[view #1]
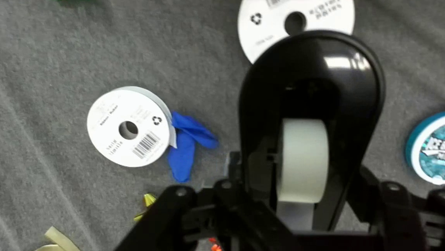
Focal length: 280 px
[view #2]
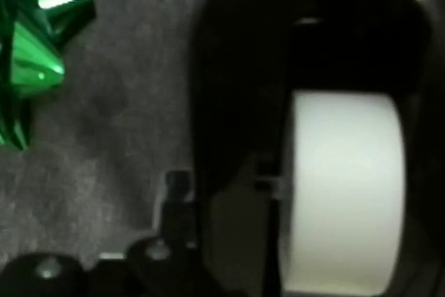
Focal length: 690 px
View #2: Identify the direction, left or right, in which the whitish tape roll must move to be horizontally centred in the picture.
left
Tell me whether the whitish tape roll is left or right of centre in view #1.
left
